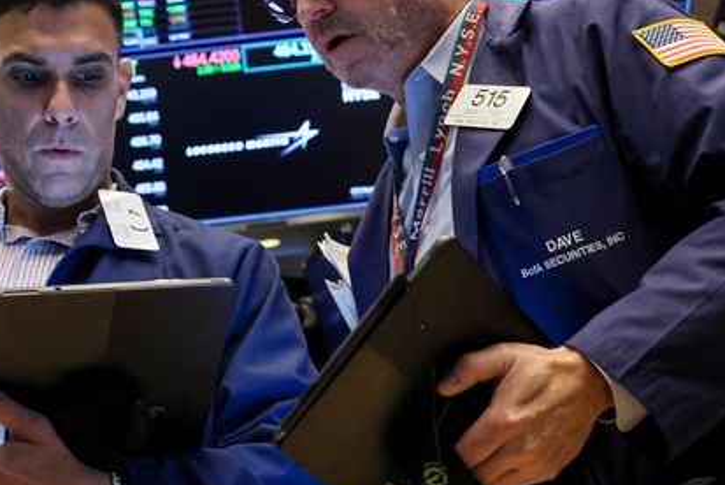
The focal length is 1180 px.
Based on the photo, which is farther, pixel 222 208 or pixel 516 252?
pixel 222 208

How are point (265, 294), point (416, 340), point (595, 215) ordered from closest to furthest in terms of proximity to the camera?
1. point (416, 340)
2. point (595, 215)
3. point (265, 294)

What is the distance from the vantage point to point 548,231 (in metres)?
1.53

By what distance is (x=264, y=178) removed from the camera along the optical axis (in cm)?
410

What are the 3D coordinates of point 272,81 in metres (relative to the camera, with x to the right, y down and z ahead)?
(-0.31, -0.56, 4.12)

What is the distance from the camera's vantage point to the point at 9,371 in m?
1.38

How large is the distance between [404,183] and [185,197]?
2294 mm

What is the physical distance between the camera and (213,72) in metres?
4.11

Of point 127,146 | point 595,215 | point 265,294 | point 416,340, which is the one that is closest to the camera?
point 416,340

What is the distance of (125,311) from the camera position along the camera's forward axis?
1.37 metres

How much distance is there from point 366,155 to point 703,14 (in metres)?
1.59

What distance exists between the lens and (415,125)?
1867 millimetres

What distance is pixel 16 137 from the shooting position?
6.17ft

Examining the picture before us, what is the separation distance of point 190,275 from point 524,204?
573mm

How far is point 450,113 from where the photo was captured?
1658 mm

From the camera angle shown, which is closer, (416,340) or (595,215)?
(416,340)

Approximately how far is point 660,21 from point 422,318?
24.4 inches

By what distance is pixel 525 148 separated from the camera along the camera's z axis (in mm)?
1583

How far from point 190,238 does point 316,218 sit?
2.14 m

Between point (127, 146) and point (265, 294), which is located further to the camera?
point (127, 146)

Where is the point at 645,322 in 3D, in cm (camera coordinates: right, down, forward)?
(31, 9, 132)

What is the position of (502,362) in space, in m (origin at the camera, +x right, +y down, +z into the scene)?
(0.15, 0.13, 1.27)

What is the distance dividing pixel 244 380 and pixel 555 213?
20.2 inches
